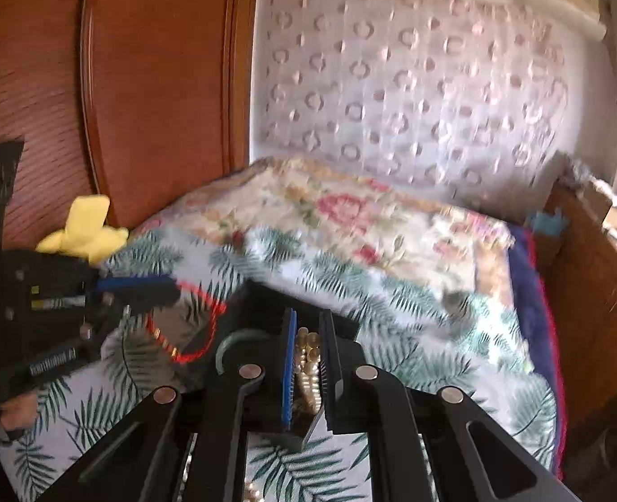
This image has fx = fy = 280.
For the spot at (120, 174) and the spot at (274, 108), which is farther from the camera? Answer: The spot at (274, 108)
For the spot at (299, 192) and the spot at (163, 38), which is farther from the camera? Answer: The spot at (299, 192)
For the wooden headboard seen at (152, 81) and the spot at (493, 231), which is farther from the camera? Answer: The spot at (493, 231)
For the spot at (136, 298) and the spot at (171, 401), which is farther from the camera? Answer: The spot at (136, 298)
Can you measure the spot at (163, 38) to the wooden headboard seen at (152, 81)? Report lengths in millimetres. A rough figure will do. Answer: Roughly 179 millimeters
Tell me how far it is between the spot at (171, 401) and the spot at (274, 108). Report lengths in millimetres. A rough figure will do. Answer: Roughly 2320 millimeters
